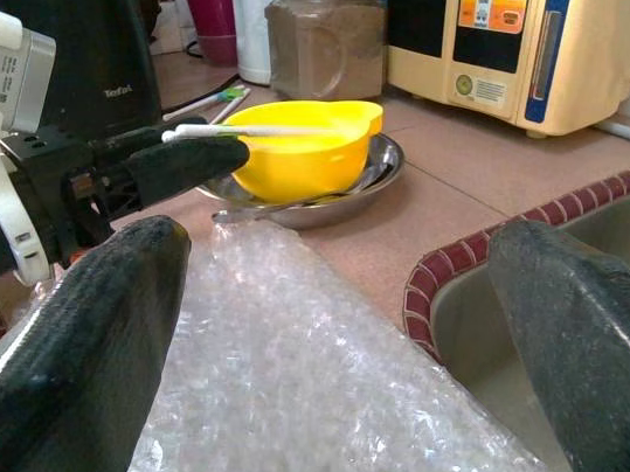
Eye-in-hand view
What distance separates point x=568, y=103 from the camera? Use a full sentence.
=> Point x=568, y=103 is at a depth of 379 millimetres.
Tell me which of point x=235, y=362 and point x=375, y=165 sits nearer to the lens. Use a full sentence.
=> When point x=235, y=362 and point x=375, y=165 are compared by distance to the camera, the closer is point x=235, y=362.
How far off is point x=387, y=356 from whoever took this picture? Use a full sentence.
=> From the viewpoint of this photo, point x=387, y=356 is 176 millimetres away.
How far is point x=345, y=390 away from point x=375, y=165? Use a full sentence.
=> Measured point to point, point x=345, y=390 and point x=375, y=165 are 214 millimetres apart.
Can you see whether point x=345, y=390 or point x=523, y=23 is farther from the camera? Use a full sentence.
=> For point x=345, y=390 versus point x=523, y=23, the deeper object is point x=523, y=23.
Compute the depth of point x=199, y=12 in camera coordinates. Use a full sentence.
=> The estimated depth of point x=199, y=12 from the camera is 682 millimetres.
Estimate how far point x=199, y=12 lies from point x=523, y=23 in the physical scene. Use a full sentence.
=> The vector from point x=523, y=23 to point x=199, y=12 has a length of 489 millimetres.
